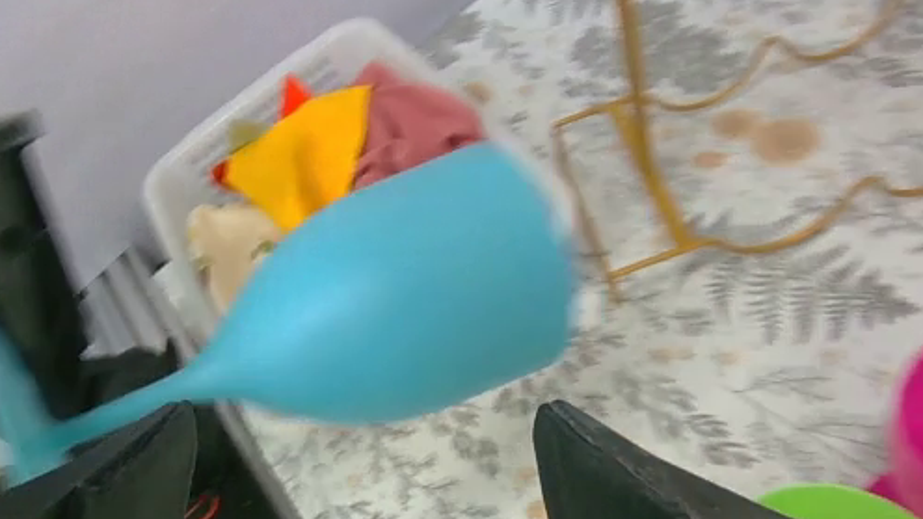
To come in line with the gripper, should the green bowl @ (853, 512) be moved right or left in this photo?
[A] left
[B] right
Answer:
[A]
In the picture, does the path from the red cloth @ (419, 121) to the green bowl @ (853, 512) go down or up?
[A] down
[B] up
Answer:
[A]
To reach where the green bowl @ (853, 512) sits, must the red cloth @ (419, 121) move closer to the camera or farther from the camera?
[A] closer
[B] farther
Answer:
[A]
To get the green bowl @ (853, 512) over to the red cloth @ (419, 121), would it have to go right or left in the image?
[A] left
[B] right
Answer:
[A]
